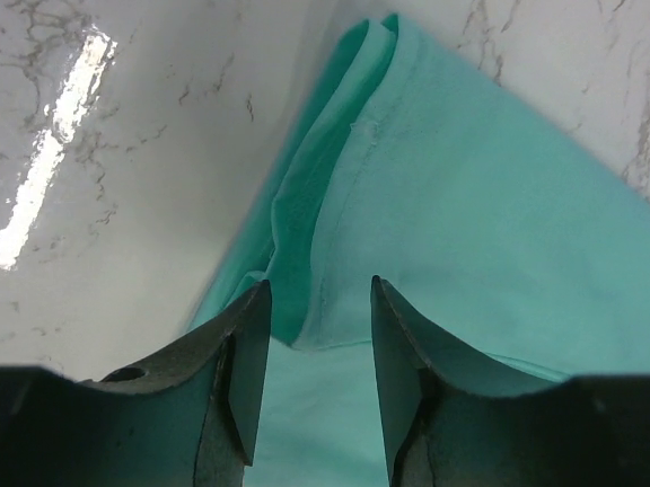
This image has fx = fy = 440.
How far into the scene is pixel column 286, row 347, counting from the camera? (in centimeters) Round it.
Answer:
19cm
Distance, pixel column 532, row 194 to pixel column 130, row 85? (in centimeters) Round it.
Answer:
17cm
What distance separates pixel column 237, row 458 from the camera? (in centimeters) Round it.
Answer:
9cm
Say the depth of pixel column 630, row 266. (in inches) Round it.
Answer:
10in
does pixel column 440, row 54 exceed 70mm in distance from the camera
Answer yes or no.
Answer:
Yes
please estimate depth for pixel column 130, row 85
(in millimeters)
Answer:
134mm
